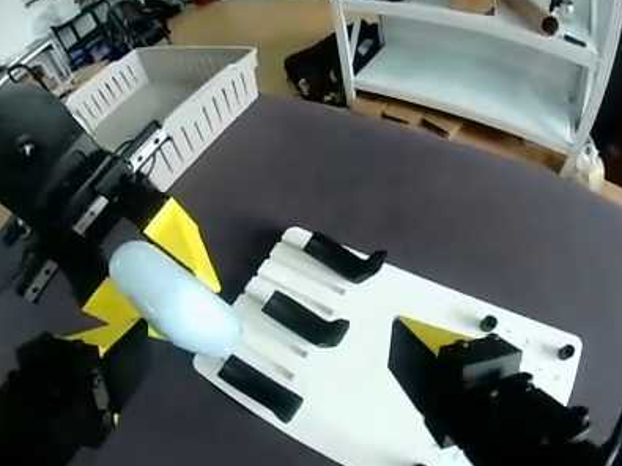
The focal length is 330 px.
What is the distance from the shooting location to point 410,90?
4.541ft

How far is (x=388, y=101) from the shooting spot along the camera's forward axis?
1527 mm

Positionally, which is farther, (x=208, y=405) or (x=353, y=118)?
(x=353, y=118)

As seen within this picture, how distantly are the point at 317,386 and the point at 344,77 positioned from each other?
5.065 feet

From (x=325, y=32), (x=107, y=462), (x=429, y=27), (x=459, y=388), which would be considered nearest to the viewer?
(x=459, y=388)

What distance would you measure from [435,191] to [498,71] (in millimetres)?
1570

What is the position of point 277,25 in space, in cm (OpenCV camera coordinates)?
(-25.6, -179.8, 249.0)

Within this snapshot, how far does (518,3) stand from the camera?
890mm

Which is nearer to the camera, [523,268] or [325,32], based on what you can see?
[523,268]

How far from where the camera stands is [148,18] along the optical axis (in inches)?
76.72

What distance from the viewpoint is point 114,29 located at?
186.7 centimetres

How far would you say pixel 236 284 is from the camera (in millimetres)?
300

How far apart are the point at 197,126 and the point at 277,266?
22.0cm

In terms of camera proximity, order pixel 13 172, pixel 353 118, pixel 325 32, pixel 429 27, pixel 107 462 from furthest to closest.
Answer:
pixel 325 32 → pixel 429 27 → pixel 353 118 → pixel 107 462 → pixel 13 172

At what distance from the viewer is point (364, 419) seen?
212mm

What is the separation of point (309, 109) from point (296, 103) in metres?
0.028

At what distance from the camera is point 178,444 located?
0.219 metres

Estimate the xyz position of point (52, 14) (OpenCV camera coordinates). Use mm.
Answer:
(-2962, -2506, 2348)

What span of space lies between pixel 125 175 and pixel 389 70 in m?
1.626

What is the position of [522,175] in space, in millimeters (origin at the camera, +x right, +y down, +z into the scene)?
(238, -58, 315)

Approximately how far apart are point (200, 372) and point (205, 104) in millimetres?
310

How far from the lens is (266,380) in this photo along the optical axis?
0.718 feet

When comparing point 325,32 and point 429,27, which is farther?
point 325,32
